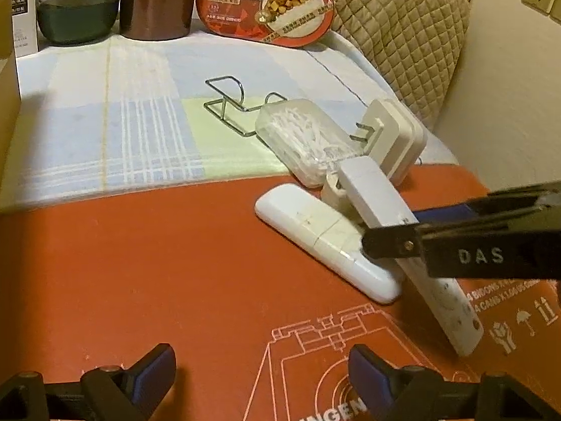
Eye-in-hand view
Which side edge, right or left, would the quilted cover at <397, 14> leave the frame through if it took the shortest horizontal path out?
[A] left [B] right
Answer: B
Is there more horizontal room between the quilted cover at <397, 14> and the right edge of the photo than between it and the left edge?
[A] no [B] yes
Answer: A
